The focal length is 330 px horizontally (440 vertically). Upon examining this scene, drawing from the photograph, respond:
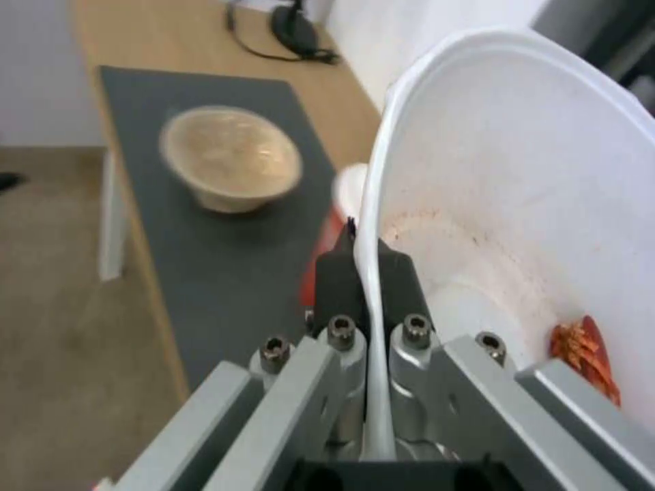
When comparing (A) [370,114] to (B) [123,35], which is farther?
(A) [370,114]

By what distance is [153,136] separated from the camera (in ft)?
1.785

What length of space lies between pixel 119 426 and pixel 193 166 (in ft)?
2.554

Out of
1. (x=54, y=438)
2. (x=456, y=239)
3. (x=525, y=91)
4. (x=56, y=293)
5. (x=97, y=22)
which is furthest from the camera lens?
(x=56, y=293)

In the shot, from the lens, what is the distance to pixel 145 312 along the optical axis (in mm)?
1135

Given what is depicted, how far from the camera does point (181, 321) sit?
42.7 centimetres

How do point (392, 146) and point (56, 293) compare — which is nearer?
point (392, 146)

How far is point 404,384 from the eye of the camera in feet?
0.300

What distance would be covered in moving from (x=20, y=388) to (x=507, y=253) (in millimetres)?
1213

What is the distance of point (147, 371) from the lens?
1.051m

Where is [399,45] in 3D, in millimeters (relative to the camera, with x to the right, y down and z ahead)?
(188, -389, 859)

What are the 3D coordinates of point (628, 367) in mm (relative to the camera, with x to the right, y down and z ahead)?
(173, 53, 188)

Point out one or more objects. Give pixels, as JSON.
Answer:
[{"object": "red crumpled wrapper", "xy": [585, 352]}]

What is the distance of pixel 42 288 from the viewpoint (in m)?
1.030

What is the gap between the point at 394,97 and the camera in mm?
134

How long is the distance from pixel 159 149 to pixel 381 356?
0.544 m

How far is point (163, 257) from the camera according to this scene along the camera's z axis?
1.496 feet

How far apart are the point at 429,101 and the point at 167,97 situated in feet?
1.854
